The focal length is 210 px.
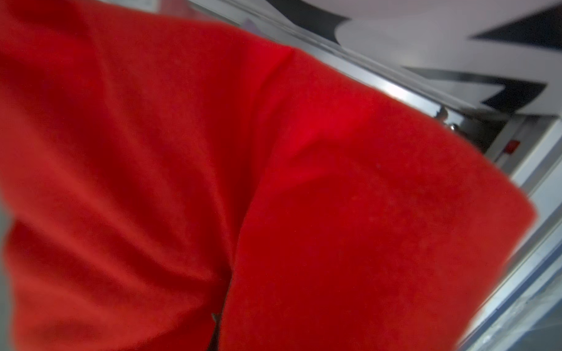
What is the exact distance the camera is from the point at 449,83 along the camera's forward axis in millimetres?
159

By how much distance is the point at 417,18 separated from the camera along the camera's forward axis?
0.108 meters

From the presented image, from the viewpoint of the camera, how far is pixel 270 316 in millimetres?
71

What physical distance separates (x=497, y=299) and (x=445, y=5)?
210 mm

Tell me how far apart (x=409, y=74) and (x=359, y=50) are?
0.144 feet

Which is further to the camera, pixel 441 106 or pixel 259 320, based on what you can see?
pixel 441 106

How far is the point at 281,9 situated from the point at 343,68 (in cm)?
7.3

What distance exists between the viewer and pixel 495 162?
16.8 centimetres

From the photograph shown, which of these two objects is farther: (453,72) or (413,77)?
(413,77)

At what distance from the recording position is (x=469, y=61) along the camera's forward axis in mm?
126

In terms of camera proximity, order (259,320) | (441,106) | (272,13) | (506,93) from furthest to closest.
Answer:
(441,106) → (272,13) → (506,93) → (259,320)

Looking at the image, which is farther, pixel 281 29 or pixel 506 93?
pixel 281 29

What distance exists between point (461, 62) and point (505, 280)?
16.2 centimetres

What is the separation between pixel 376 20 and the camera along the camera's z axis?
0.402 feet

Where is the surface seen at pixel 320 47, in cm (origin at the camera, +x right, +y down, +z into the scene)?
(3.4, -10.8, 18.8)

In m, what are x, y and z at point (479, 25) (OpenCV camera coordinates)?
(0.087, -0.062, 0.097)

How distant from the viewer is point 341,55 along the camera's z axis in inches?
7.39

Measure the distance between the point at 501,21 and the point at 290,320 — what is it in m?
0.144

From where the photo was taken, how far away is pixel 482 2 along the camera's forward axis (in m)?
0.086

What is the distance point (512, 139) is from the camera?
0.535 ft

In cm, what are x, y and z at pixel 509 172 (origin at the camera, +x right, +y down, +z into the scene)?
(16.2, -0.2, 15.7)

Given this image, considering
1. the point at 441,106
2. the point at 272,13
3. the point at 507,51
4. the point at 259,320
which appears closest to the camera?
the point at 259,320

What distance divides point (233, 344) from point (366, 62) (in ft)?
0.688
